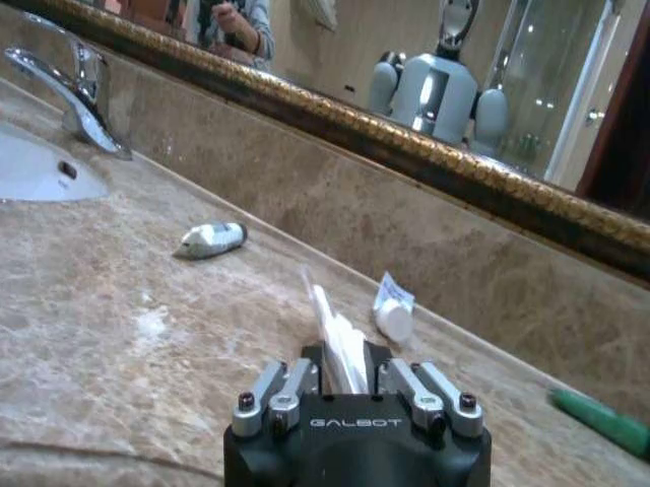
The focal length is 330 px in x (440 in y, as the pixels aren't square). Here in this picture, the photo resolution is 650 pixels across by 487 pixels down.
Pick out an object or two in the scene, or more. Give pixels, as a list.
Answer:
- wrapper (329,318)

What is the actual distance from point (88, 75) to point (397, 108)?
3.384 feet

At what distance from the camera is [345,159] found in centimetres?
51.4

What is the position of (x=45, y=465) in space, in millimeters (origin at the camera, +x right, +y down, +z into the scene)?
(-114, 66, 134)

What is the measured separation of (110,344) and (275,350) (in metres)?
0.110

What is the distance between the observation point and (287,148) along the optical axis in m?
0.544

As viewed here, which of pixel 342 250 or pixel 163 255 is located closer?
pixel 163 255

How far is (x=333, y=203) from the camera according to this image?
0.523m

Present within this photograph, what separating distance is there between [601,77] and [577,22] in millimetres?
374

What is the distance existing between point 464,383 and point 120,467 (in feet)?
0.989

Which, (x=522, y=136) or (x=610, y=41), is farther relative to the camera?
(x=522, y=136)

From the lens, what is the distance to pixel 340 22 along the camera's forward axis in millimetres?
2935

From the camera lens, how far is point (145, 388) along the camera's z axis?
181 mm

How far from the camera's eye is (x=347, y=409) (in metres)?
0.131

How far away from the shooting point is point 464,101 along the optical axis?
4.025 ft

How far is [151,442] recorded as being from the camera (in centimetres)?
15.6

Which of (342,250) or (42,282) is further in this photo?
(342,250)

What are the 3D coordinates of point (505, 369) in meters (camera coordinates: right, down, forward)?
(0.220, 0.113, 0.409)
